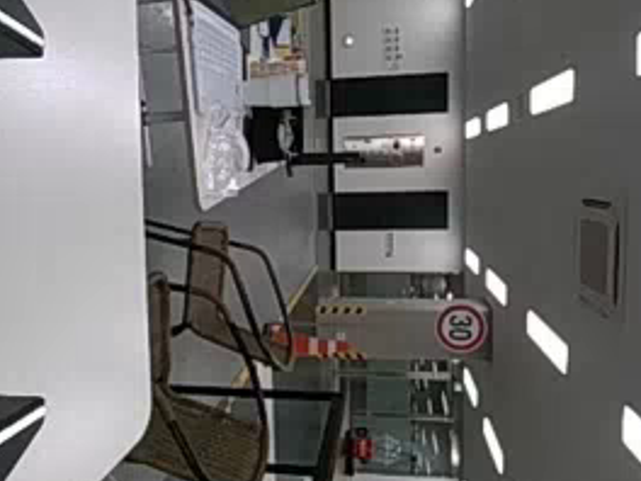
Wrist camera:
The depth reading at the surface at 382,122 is 9.83 metres.
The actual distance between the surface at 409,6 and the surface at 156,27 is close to 7.91 metres.
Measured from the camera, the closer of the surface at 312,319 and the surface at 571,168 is the surface at 571,168.
